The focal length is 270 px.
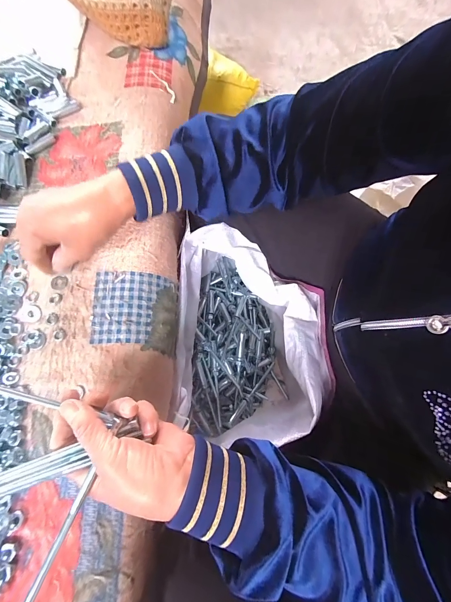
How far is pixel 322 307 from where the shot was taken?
403 millimetres

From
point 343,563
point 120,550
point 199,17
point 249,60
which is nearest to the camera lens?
point 343,563

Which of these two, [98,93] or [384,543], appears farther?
[98,93]

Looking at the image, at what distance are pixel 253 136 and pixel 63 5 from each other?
1.639 feet

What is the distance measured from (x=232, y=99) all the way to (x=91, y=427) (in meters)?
1.192

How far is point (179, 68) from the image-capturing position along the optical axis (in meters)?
0.457

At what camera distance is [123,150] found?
372 mm

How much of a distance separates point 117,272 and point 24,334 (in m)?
0.124

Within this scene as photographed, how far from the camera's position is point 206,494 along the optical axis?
198mm

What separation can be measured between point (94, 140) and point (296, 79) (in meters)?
1.226

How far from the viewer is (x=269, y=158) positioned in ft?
0.896

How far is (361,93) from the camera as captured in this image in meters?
0.208

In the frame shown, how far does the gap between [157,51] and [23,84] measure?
0.209 metres

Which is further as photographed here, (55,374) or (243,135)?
(55,374)

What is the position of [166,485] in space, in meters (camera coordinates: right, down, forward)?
(-0.043, 0.133, 0.195)

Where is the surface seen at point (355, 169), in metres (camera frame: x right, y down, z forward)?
(0.120, -0.121, 0.249)

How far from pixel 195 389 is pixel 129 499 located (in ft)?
0.927

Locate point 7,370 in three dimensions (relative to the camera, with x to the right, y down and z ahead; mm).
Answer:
(-235, 75, 292)

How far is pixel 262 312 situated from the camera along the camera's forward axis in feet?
1.884

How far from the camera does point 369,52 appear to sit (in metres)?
1.440

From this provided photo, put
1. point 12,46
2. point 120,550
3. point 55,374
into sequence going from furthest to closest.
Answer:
1. point 12,46
2. point 55,374
3. point 120,550

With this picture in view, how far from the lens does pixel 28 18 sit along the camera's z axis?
18.54 inches

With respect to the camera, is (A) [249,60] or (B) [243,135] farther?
(A) [249,60]
